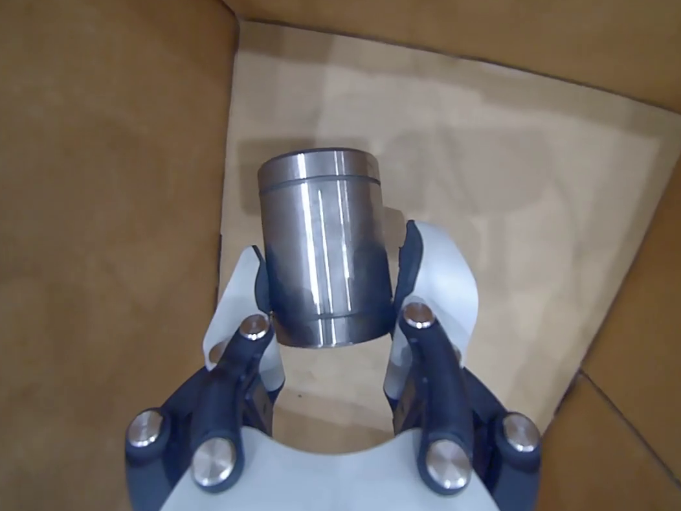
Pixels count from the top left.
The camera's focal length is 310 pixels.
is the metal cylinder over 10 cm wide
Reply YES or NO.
NO

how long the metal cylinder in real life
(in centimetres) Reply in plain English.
Around 6.5 cm long.

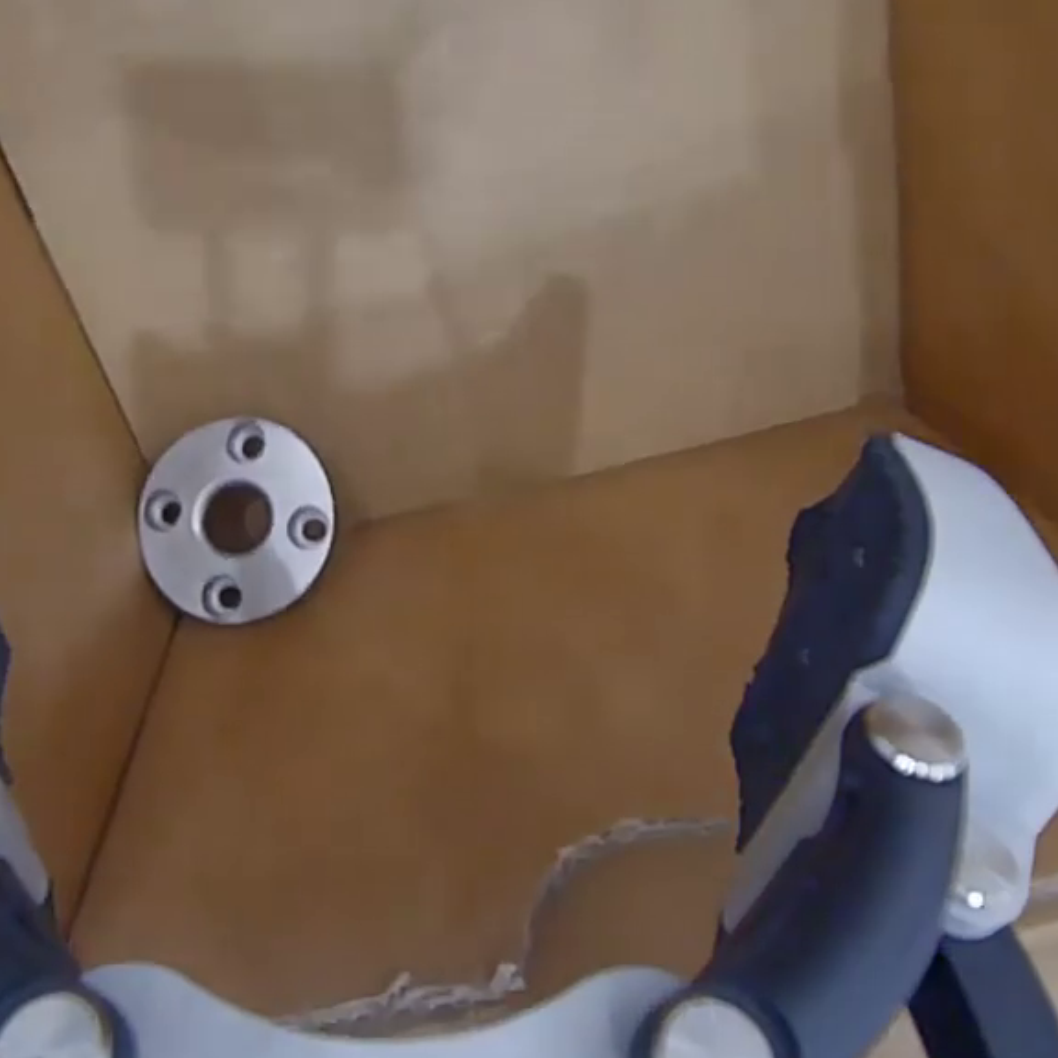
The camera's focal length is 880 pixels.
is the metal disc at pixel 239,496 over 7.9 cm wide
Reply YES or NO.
NO

